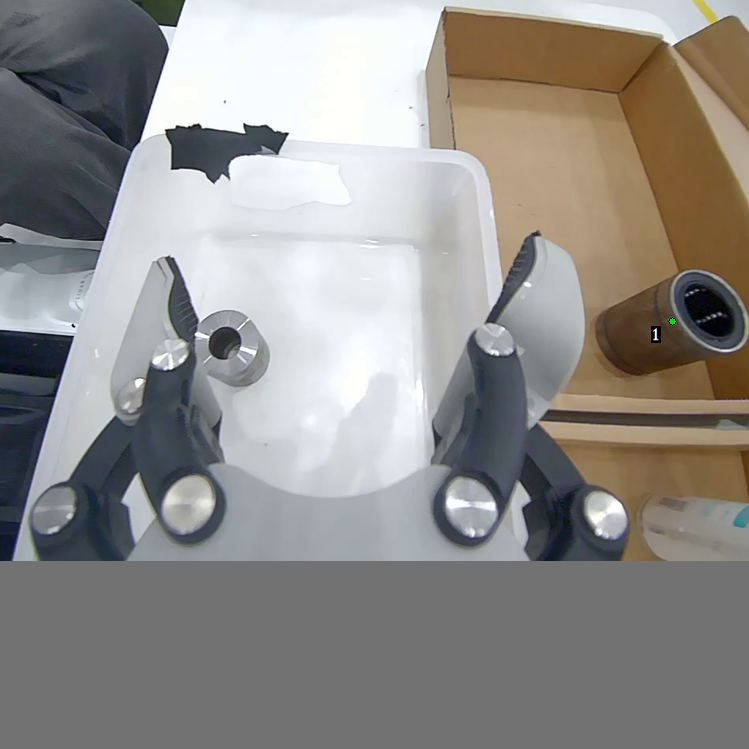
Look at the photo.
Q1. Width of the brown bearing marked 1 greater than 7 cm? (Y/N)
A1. N

